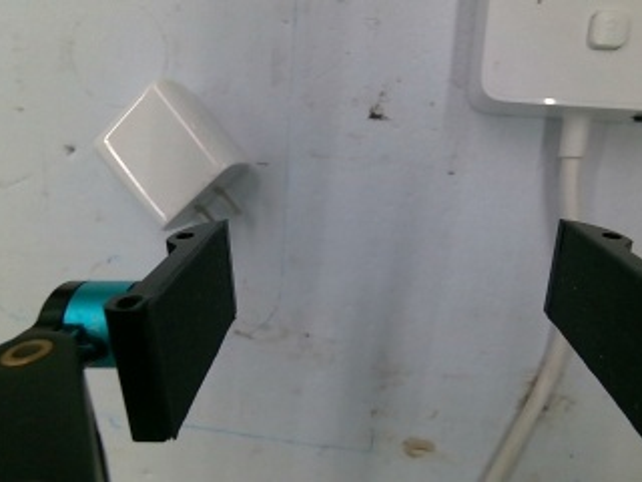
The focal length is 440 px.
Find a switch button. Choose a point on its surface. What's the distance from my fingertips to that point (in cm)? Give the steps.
Where the fingertips would meet: at (390, 269), depth ≈ 11.4 cm
Switch button: at (608, 35), depth ≈ 15.4 cm
Forward = object depth − fingertip depth = 15.4 − 11.4 = 4.0 cm
Right of the fingertips ≈ 8.2 cm
Down from the fingertips ≈ -8.1 cm
Distance = √(forward² + right² + down²) = √(4.0² + 8.2² + (-8.1)²) = 12.2 cm
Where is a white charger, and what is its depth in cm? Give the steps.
Pixel: (167, 149)
Edge pixels: (138, 199), (220, 125)
Size in pixels = √((220 − 138)² + (199 − 125)²) = 110 px
True size ≈ 4.9 cm
Distance = focal length × true size ÷ size in pixels = 440 × 4.9 ÷ 110 = 19.6 cm
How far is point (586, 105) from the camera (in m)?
0.160
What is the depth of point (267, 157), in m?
0.208
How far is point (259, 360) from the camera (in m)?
0.225
